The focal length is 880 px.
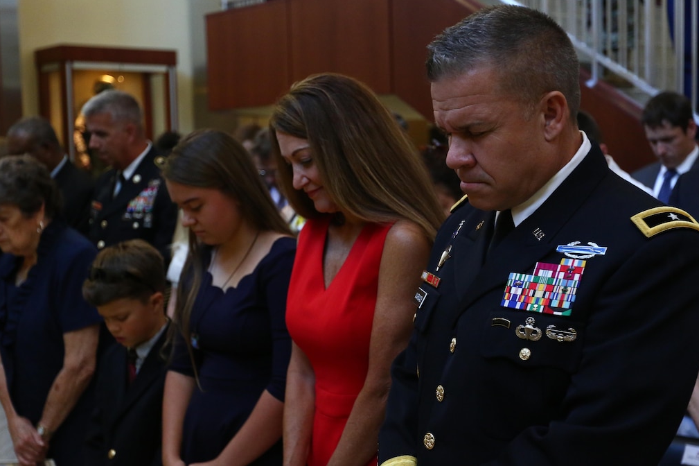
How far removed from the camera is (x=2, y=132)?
8.27 meters

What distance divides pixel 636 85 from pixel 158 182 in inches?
110

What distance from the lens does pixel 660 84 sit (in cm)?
529

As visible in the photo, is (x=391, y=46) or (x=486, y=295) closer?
(x=486, y=295)

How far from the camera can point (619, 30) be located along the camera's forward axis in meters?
5.19

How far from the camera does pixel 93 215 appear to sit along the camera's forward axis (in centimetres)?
458

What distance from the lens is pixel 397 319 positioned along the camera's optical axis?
6.42 ft

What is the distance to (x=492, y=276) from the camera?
4.91 feet

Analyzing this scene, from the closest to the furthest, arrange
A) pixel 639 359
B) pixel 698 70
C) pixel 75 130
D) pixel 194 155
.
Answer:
pixel 639 359 < pixel 194 155 < pixel 698 70 < pixel 75 130

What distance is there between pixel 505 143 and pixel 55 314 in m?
2.13

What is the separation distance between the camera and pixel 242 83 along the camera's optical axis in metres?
7.40

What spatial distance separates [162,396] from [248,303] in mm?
540

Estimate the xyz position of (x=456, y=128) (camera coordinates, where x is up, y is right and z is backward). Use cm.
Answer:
(17, 18, -147)

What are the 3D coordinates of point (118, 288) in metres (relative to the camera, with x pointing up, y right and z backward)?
(-0.17, -0.73, -2.78)

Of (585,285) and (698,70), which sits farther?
(698,70)

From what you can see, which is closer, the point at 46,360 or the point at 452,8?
the point at 46,360

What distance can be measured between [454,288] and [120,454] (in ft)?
4.99

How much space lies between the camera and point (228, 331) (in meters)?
2.39

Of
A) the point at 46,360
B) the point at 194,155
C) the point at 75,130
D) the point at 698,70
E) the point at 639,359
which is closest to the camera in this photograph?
the point at 639,359

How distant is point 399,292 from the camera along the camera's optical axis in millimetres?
1968

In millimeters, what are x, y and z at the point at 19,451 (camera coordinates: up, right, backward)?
(-761, -1149, -3059)

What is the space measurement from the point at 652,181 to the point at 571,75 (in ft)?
10.3

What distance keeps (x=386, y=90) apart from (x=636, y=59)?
5.41 ft
